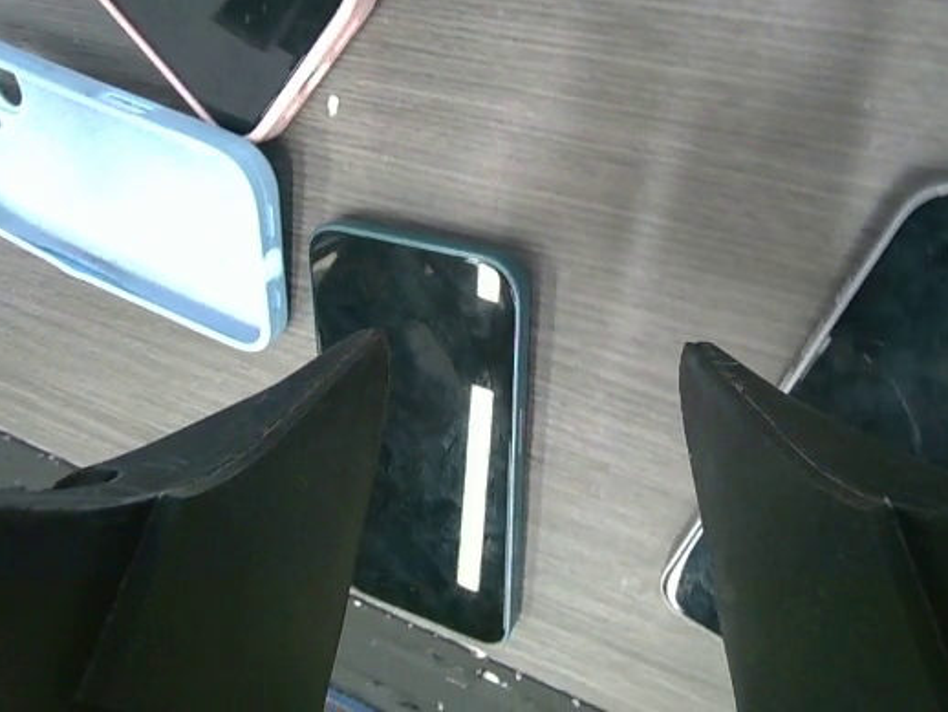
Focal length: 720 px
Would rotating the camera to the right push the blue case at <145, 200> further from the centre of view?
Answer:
Yes
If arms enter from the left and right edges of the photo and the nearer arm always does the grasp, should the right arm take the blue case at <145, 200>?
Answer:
No
